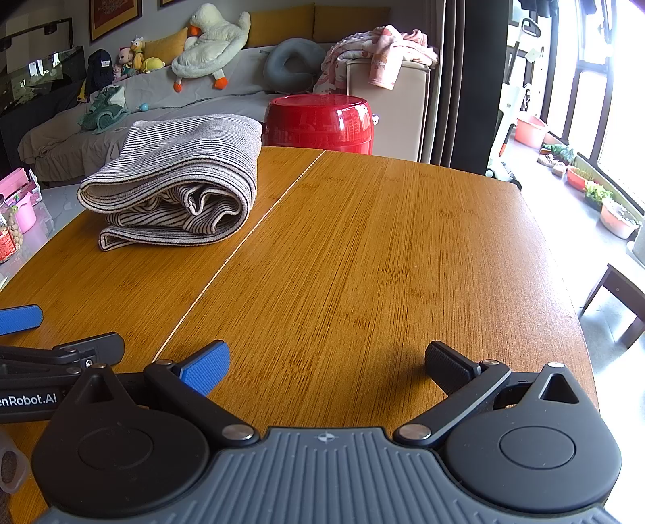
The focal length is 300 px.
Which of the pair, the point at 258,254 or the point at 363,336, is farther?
the point at 258,254

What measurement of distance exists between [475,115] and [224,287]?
1324 millimetres

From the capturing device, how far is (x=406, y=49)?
2.173 ft

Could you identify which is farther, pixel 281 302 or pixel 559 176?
pixel 559 176

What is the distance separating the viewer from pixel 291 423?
0.126m

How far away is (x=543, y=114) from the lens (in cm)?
260.6

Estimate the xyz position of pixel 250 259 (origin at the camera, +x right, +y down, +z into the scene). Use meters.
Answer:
(-0.054, -0.010, 0.212)

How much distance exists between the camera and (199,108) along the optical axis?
1.107 m

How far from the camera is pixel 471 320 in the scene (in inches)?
6.67

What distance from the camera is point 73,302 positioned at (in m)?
0.176

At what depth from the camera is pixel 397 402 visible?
0.133 meters

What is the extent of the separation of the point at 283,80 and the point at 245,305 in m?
1.360

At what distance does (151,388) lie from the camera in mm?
76

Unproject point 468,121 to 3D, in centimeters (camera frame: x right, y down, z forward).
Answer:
(61.0, -65.4, 107.2)

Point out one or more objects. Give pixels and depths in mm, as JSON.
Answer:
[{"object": "table", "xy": [383, 250], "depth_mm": 220}, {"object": "red stool", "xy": [322, 121], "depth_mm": 547}]

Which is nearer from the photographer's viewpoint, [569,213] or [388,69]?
[388,69]

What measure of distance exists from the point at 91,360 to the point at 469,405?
0.462 feet

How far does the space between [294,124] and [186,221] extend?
42.5cm
